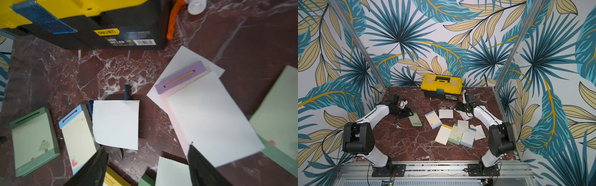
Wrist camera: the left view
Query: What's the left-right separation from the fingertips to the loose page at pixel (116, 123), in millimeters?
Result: left by 68 millimeters
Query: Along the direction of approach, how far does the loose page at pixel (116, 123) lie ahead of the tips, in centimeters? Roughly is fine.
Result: 11 centimeters
